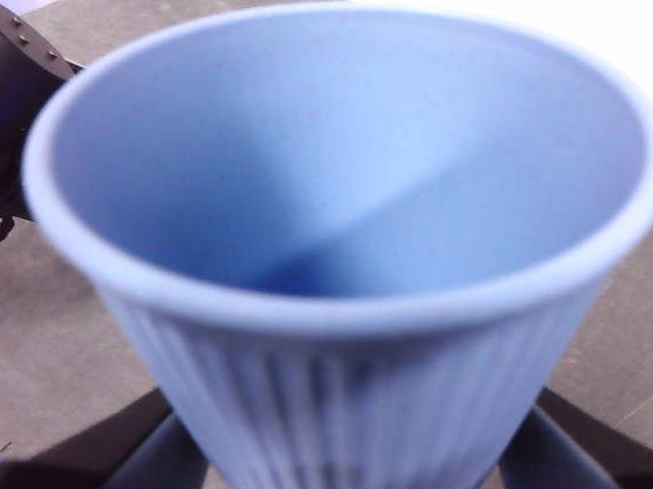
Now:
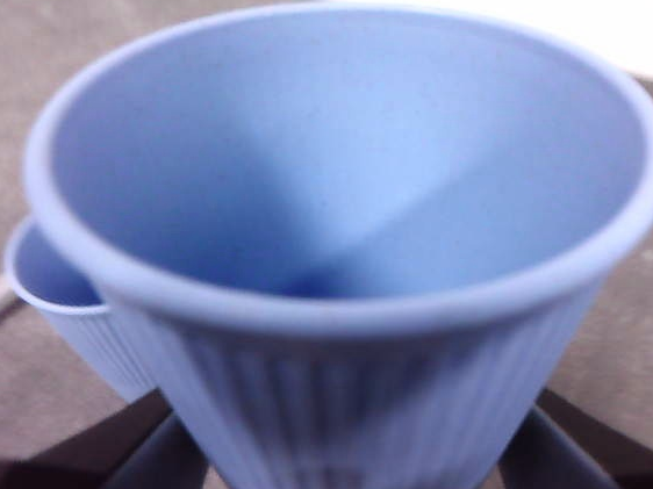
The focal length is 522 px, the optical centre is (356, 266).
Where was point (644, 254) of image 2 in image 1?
hidden
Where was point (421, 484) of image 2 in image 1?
on the gripper
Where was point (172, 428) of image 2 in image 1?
on the gripper
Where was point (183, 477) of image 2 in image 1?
on the gripper
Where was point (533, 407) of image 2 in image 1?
on the gripper
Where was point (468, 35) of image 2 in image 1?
moved
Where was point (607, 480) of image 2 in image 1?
on the gripper
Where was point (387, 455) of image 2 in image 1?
moved
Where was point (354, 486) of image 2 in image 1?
on the gripper
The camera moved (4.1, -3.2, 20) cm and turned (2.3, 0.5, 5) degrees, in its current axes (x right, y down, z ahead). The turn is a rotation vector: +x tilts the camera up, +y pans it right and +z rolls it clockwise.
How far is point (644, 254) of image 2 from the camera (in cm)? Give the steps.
In image 1: hidden, so can't triangulate
Depth by eye ≈ 37.8 cm
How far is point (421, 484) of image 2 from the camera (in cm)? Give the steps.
In image 1: it moves with the camera, so can't triangulate
Depth by eye ≈ 7.2 cm
